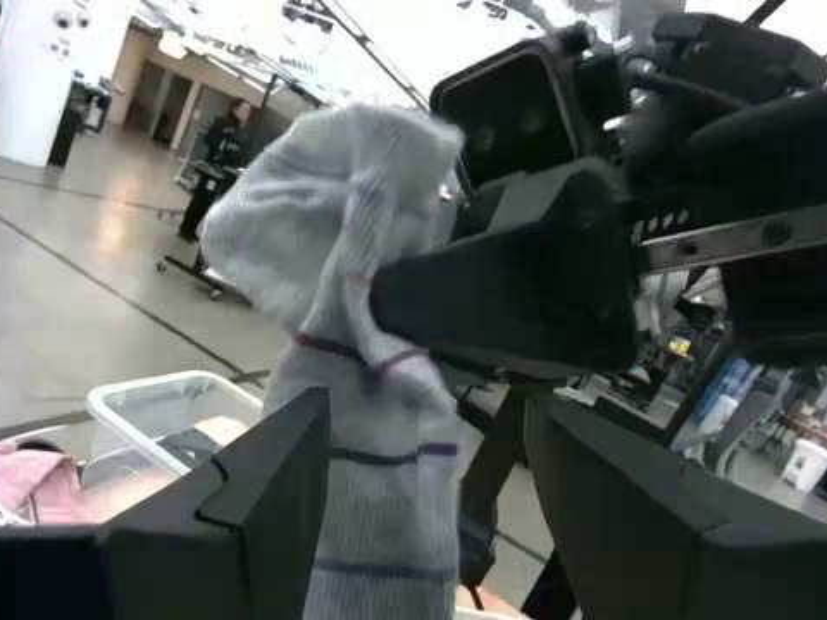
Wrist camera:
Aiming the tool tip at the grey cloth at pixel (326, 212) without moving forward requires 2.2 cm left and 3.4 cm up.
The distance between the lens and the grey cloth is 12.4 cm.
